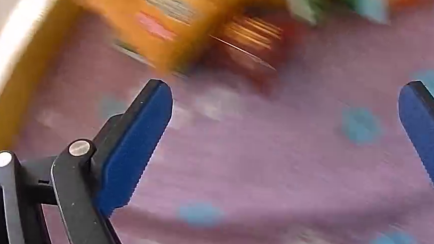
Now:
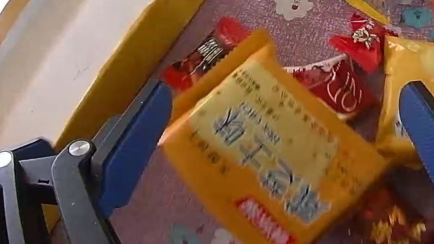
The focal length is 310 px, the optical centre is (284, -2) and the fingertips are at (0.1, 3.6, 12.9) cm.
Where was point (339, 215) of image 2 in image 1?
[207, 18]
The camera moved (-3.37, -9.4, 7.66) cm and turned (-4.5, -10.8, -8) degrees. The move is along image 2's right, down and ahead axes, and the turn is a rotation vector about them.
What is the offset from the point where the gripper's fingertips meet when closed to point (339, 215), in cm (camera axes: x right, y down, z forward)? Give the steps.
Match in image 1: (207, 18)
Lens distortion: too large to triangulate
Depth by eye ≈ 10.1 cm
Right of the camera ≈ 2.2 cm
Down from the camera ≈ 8.8 cm
Offset = (right, down, depth) − fingertips = (2.2, 8.8, 10.1) − (0.1, 3.6, 12.9) = (2.1, 5.2, -2.8) cm
If I closed now, would that point be between the fingertips? no
